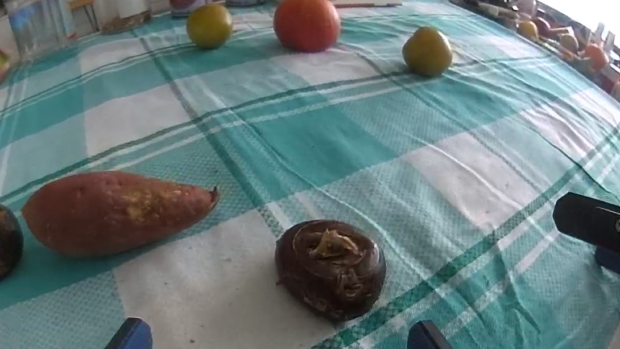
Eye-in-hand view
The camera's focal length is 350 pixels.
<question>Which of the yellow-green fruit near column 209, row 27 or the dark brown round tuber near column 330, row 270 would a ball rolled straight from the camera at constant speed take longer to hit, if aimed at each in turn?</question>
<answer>the yellow-green fruit</answer>
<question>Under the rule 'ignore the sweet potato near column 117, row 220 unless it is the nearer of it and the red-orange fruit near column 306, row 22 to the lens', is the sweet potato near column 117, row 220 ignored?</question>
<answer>no</answer>
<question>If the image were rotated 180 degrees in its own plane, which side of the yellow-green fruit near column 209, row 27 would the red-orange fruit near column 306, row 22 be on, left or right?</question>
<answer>left</answer>
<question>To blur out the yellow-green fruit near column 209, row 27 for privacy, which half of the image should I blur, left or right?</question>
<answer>left</answer>
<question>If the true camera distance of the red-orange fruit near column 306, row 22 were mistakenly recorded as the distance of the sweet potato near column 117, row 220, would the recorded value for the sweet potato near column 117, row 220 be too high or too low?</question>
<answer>too high</answer>
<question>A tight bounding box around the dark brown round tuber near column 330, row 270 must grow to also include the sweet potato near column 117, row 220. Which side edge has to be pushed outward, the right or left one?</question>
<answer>left</answer>
